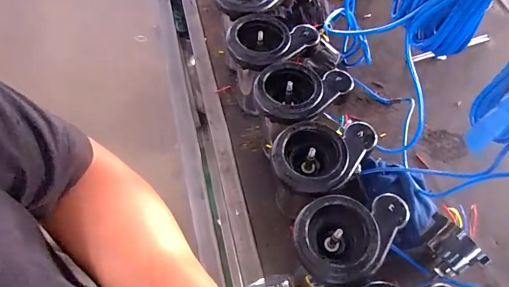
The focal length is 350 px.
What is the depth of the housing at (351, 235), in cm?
49.1
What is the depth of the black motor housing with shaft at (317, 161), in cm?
54.4
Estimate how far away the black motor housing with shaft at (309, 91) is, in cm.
60.9
